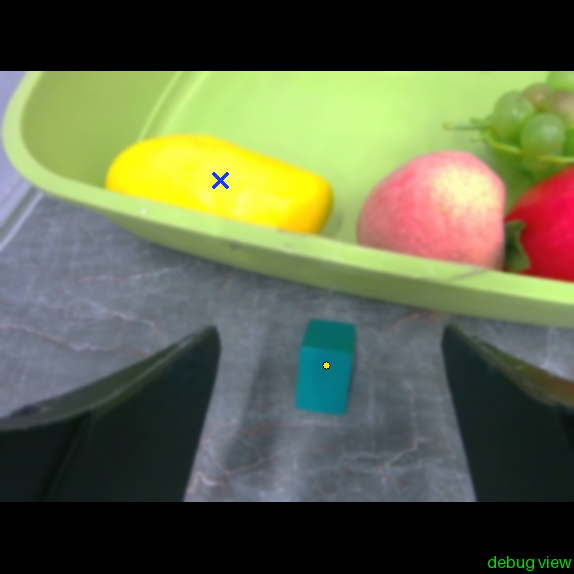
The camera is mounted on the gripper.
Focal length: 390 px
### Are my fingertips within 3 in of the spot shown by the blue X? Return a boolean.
false

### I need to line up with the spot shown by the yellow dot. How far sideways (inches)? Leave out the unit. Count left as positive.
+0.1

